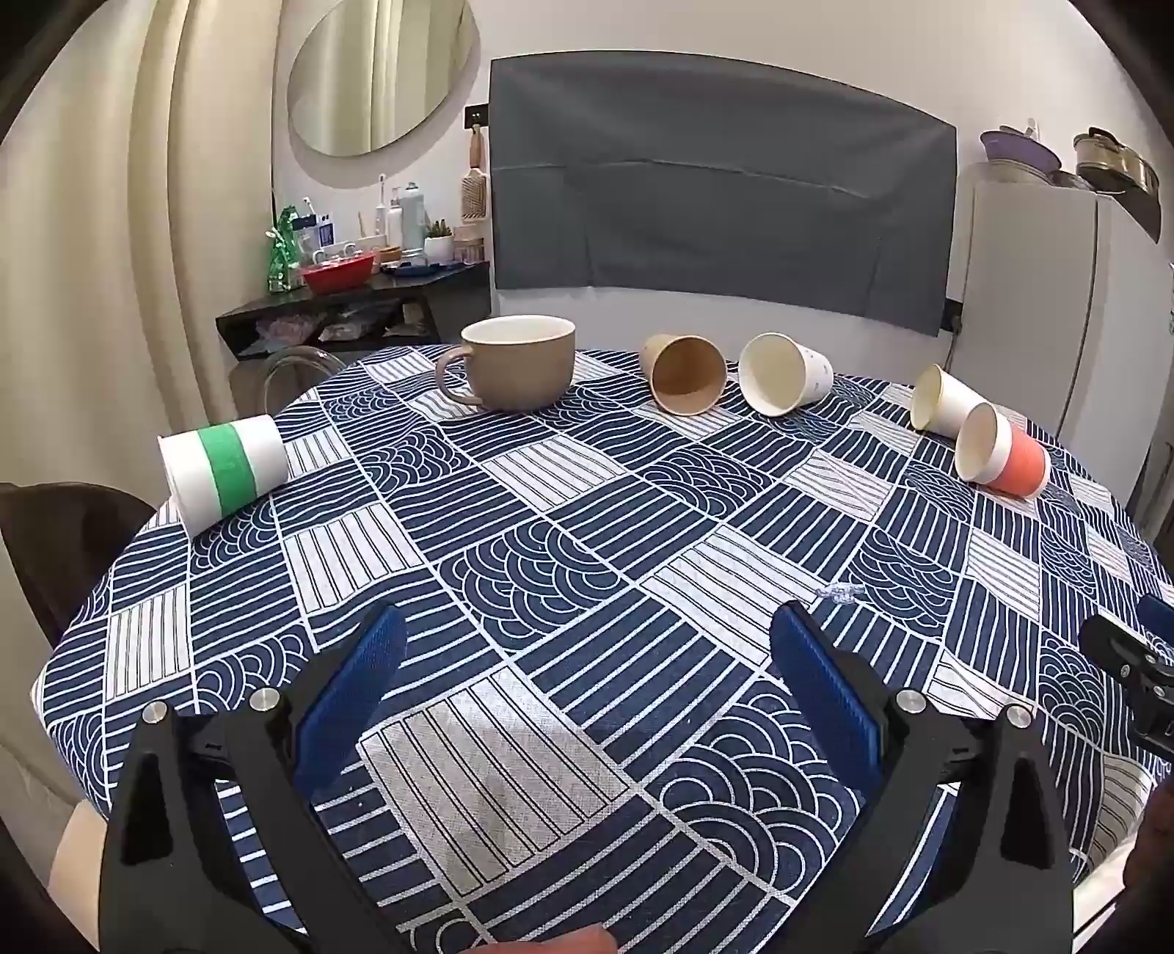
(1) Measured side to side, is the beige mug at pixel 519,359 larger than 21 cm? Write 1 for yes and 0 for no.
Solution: 0
